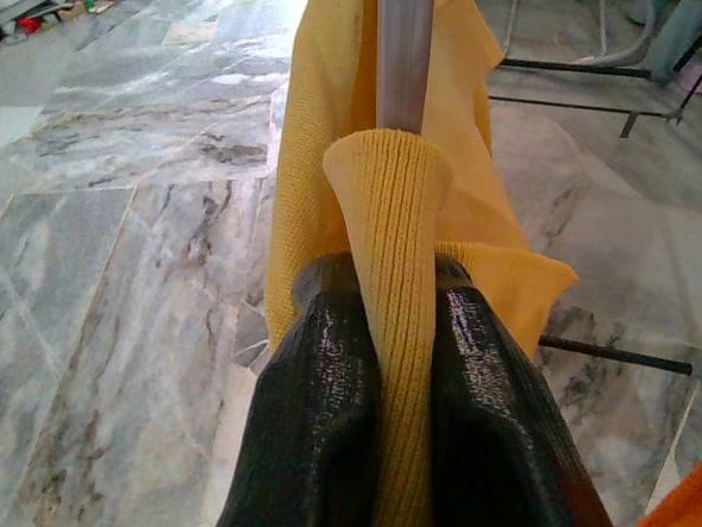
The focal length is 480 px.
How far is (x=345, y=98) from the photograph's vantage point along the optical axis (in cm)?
10.6

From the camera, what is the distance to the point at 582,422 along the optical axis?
743 millimetres

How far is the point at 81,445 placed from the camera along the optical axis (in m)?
0.79

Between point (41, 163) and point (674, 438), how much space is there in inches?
56.27

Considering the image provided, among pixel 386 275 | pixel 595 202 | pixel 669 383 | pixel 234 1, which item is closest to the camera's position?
pixel 386 275

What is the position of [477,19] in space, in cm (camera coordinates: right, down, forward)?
(4.8, -9.2, 17.8)

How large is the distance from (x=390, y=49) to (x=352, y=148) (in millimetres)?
20

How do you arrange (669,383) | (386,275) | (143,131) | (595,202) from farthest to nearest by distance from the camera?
(143,131)
(595,202)
(669,383)
(386,275)

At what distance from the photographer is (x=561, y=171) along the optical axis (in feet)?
3.29

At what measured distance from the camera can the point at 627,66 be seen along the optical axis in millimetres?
1104

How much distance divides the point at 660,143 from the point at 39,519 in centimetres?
134.2

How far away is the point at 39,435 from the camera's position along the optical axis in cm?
80.7

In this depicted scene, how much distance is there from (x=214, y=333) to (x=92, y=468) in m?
0.28

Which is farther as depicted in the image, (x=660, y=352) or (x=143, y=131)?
(x=143, y=131)

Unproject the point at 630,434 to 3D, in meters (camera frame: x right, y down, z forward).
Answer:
(0.423, 0.260, 0.728)

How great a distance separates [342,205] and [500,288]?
5.2cm

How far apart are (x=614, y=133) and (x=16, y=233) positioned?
134.3cm

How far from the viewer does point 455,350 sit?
61mm

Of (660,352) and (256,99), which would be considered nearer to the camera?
(660,352)

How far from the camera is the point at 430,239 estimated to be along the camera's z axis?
7.0cm

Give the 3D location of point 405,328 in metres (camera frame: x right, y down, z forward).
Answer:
(0.007, 0.009, 0.063)

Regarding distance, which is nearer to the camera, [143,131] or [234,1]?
[143,131]

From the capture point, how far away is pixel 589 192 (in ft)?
3.17
